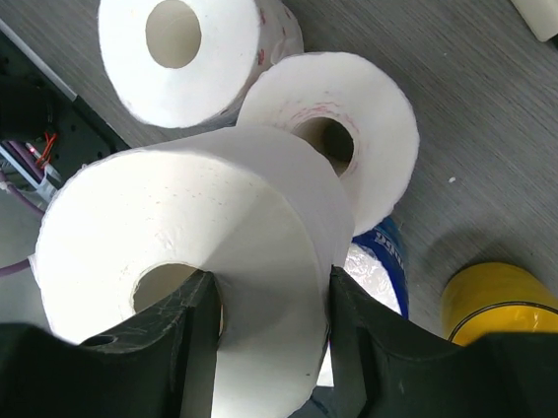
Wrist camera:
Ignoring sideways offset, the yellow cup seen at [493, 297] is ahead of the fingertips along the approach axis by 4.6 centimeters.
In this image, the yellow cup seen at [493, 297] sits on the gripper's right.
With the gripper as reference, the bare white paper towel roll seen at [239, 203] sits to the left.
